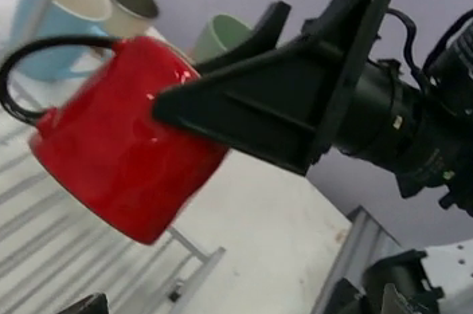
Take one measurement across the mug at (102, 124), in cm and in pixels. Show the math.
True size ≈ 8.8 cm
Edges: (56, 179), (169, 46)
Size in the image = √((169 - 56)² + (179 - 46)²) = 175 px
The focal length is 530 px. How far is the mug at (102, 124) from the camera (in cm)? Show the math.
Distance from the camera = focal length × true size / size in the image = 530 × 8.8 / 175 = 26.7 cm
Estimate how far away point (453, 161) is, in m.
0.35
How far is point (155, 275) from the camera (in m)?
0.53
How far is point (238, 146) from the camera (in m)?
0.27
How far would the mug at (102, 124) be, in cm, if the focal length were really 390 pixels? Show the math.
Distance from the camera = focal length × true size / size in the image = 390 × 8.8 / 175 = 19.6 cm
